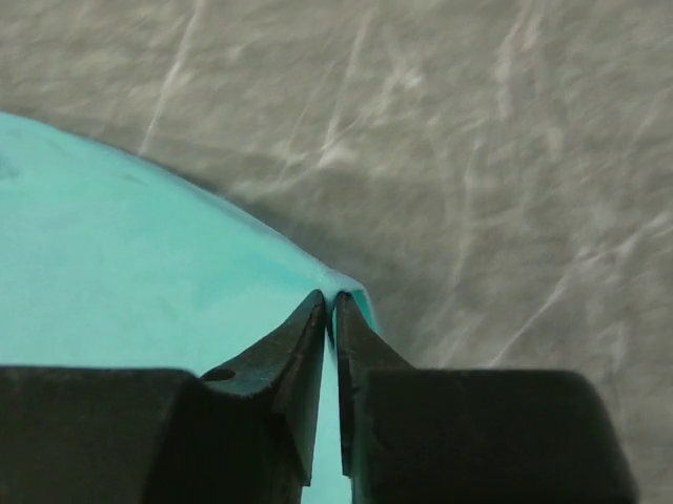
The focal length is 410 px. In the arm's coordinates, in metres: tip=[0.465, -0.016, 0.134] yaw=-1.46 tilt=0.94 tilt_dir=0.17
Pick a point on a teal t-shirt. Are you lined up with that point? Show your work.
Teal t-shirt: pixel (131, 268)
Where the gripper would land if lowered straight down: (329, 301)
Gap right in the picture ≈ -0.143 m
Gap up in the picture ≈ 0.013 m
Picture right, in the arm's axes = (cos(yaw), sin(yaw)) = (cos(-1.46), sin(-1.46)) = (0.111, -0.994)
Picture up, in the arm's axes = (-sin(yaw), cos(yaw)) = (0.994, 0.111)
Move = gap right × picture right + gap up × picture up = -0.143 × (0.111, -0.994) + 0.013 × (0.994, 0.111) = (-0.003, 0.144) m
New position = tip + move = (0.465, -0.016) + (-0.003, 0.144) = (0.462, 0.128) m
Distance to move = √((-0.003)² + 0.144²) = 0.144 m
Lined up (within 0.02 m)? 0.144 ≥ 0.02, so no
